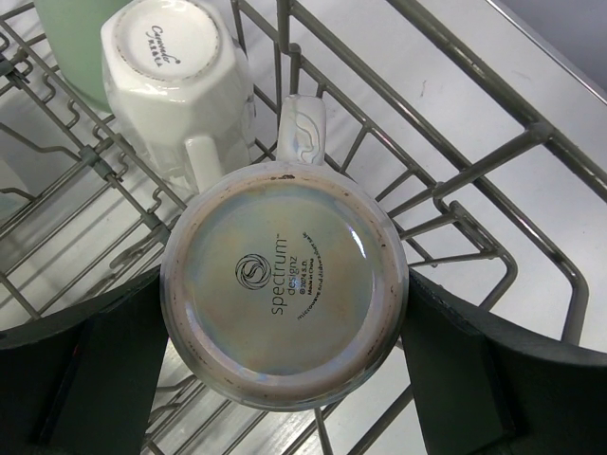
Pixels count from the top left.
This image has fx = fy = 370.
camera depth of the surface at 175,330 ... 4.5 in
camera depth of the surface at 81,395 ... 3.3 in
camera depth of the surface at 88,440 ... 3.5 in
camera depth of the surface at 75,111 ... 11.7 in
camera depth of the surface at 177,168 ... 8.7 in
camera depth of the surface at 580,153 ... 3.6 in
